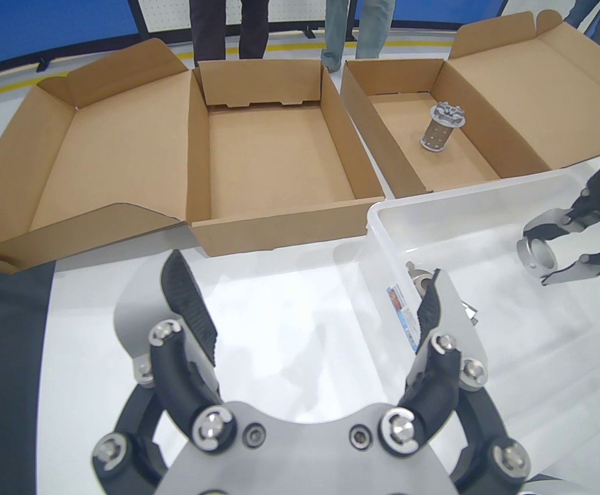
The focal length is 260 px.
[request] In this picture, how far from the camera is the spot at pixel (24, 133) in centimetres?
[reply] 32.2
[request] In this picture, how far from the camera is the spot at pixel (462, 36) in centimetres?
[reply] 45.4
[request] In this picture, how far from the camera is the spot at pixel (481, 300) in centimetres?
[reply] 30.4
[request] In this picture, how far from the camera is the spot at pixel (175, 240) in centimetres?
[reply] 32.2
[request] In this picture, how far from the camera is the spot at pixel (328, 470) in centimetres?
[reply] 5.3
